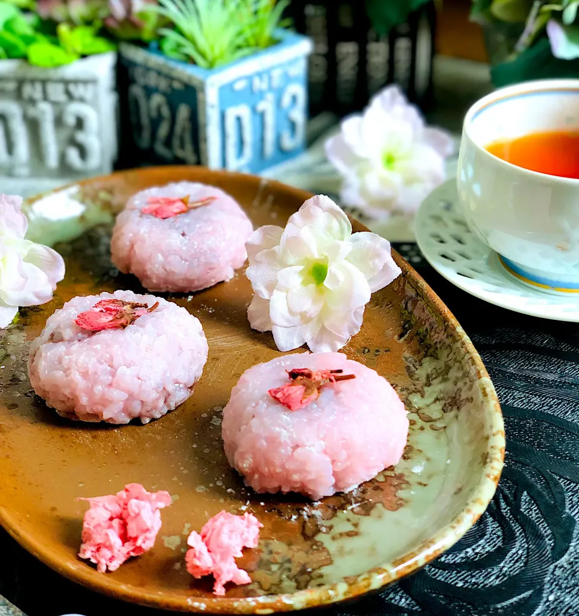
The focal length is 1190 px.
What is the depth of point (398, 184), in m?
0.51
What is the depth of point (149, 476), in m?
0.36
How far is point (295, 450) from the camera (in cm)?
34.4
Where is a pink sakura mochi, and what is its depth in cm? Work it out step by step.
Pixel: (312, 429)
Edge pixels: (224, 432), (406, 423)
Size in pixels = sqrt((406 - 224)^2 + (432 - 423)^2) = 182 px
Real size ≈ 5.4 cm
Distance = focal length * real size / size in pixels = 1190 * 5.4 / 182 = 35.3 cm
